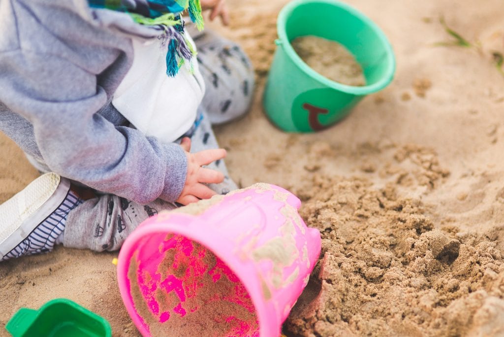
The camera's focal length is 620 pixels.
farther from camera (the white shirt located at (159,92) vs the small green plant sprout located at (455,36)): The small green plant sprout
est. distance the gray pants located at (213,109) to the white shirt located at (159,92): 17.2cm
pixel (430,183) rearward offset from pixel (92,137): 17.9cm
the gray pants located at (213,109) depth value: 91.1cm
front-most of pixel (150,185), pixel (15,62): Pixel (15,62)
